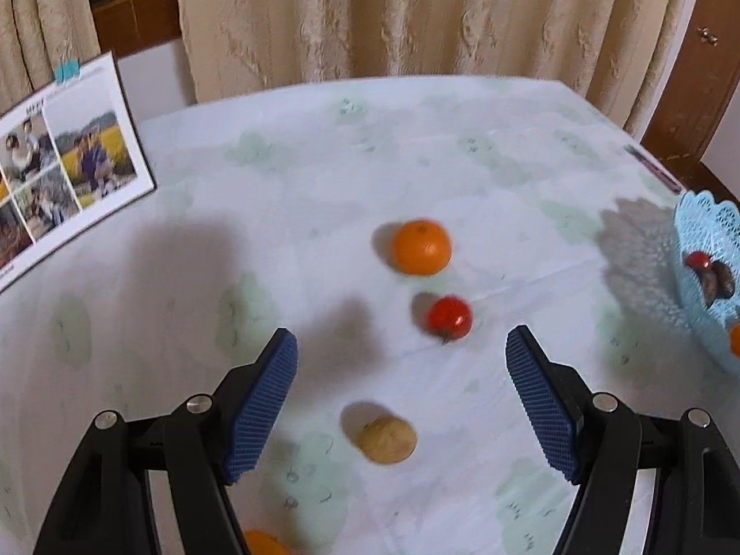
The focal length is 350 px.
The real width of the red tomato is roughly 3 centimetres.
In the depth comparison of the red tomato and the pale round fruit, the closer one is the pale round fruit.
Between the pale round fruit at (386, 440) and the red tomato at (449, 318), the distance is 8 centimetres.
